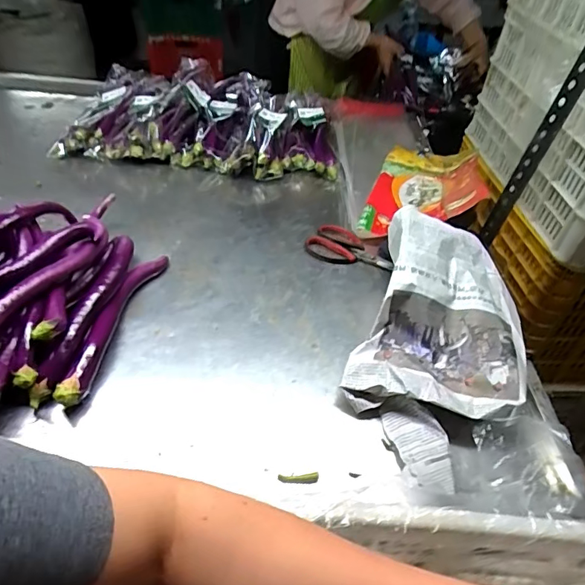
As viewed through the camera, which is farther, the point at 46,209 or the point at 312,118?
the point at 312,118

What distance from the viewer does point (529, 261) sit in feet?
3.234

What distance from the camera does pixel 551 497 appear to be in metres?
0.507

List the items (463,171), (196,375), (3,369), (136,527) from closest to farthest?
1. (136,527)
2. (3,369)
3. (196,375)
4. (463,171)

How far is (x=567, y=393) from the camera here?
3.713 feet

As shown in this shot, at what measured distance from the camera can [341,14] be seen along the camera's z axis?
50.88 inches

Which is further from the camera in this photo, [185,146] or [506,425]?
[185,146]

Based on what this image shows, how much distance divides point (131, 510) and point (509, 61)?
3.831 feet

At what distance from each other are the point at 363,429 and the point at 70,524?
0.407 metres

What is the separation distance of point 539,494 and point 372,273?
396 mm

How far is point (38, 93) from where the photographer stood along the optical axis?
129.0 cm

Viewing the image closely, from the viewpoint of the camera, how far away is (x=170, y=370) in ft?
2.044

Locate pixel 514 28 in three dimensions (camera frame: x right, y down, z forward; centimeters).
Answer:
(48.2, -57.3, 101.8)

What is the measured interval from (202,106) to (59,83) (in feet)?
1.525

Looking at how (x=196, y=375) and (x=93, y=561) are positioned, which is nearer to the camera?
(x=93, y=561)

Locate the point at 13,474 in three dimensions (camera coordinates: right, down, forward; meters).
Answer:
(-0.124, 0.081, 0.208)

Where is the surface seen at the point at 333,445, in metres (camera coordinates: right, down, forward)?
(0.050, 0.186, 0.571)

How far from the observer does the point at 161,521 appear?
0.275 meters

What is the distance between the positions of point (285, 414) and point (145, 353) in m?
0.207

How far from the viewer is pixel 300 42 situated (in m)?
1.437

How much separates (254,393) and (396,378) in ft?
0.601

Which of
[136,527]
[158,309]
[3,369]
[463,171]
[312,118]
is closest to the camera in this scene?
[136,527]

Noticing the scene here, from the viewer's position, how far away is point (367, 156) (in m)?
1.173
